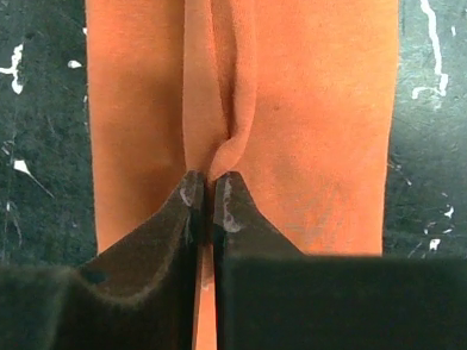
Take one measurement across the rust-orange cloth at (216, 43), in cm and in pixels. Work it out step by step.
Real size: about 9.1 cm
Edges: (87, 43), (397, 43)
Apparent size = 397 - 87 = 310 px
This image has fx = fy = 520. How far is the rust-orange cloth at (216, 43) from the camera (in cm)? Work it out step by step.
Depth = focal length * real size / apparent size = 520 * 9.1 / 310 = 15.3 cm
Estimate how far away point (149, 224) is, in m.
0.10
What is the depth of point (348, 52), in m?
0.15
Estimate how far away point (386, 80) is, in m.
0.16
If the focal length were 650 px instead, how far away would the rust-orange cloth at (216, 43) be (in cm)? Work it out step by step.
Depth = focal length * real size / apparent size = 650 * 9.1 / 310 = 19.1 cm
